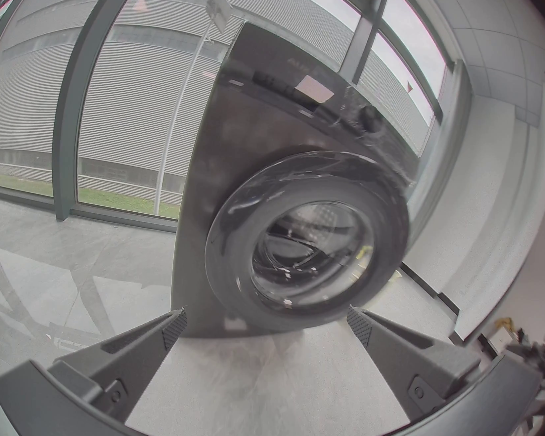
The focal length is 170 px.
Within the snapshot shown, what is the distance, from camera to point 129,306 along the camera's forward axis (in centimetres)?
46.5

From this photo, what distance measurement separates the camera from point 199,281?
36.5cm

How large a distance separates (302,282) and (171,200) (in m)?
0.90

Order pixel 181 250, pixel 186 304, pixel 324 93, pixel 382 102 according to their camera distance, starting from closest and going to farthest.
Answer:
pixel 324 93 < pixel 181 250 < pixel 186 304 < pixel 382 102

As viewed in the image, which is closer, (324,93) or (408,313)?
(324,93)

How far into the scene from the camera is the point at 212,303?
417 millimetres

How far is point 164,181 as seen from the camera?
886 mm

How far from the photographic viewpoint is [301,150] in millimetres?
299

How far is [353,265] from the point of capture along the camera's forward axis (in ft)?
1.74

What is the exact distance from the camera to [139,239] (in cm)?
79.3

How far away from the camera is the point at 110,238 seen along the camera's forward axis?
687 millimetres

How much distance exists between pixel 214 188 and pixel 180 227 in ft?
0.33

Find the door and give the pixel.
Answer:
(306, 242)

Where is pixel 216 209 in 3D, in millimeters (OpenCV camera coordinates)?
(-102, -15, 302)

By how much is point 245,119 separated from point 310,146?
127 mm

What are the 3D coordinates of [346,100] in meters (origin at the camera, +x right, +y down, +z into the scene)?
(0.141, -0.220, 0.273)

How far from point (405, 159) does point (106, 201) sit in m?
1.44

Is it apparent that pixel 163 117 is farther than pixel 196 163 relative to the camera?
Yes
